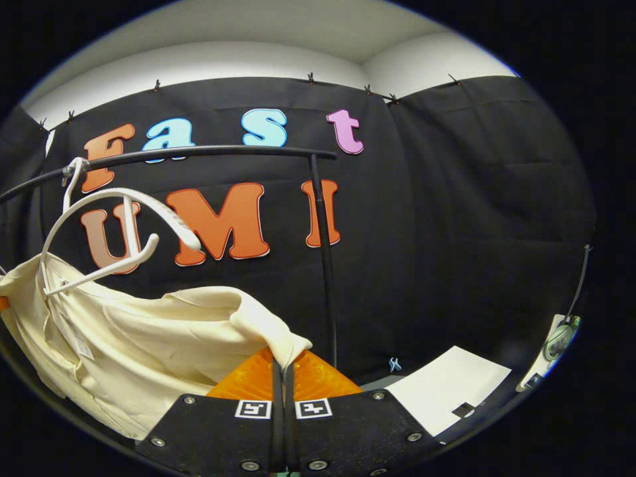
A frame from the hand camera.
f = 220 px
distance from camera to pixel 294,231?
87.3 cm
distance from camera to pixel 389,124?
115.1 cm
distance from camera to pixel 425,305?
114.8 cm
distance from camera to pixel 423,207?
114.4 cm
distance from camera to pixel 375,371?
113.2 cm
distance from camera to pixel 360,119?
106.8 cm
